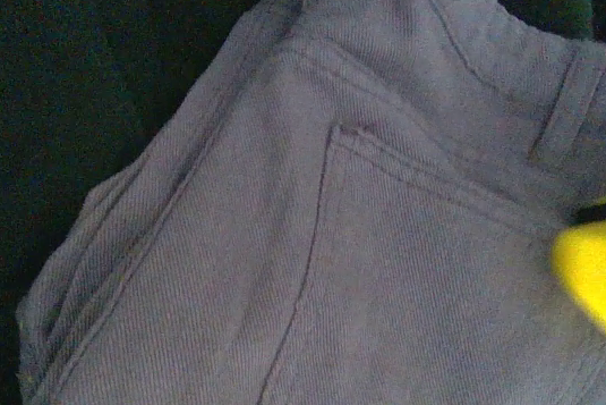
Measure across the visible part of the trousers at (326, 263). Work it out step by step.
Physical size ≈ 18.9 cm
Edge pixels: (47, 263), (549, 263)
Size in the image = 549 − 47 = 502 px
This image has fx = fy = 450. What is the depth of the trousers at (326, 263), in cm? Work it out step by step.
Depth = focal length × physical size ÷ size in the image = 450 × 18.9 ÷ 502 = 16.9 cm
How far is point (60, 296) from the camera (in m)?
0.14
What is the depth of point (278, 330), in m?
0.15
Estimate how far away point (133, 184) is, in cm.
14.7
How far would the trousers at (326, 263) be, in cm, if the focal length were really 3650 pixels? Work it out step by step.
Depth = focal length × physical size ÷ size in the image = 3650 × 18.9 ÷ 502 = 137.4 cm
